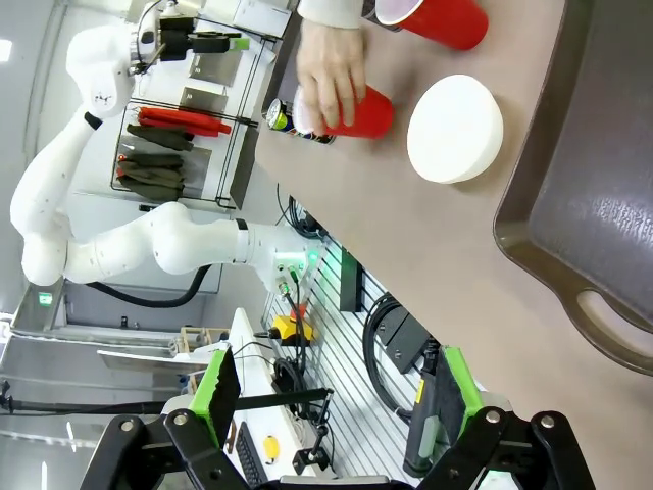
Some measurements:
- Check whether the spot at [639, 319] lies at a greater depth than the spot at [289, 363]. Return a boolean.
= false
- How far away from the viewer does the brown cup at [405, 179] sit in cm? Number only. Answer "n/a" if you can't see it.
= n/a
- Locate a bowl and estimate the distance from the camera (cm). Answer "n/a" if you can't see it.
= [456, 127], 32.7 cm
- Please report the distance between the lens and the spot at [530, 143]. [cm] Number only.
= 28.1
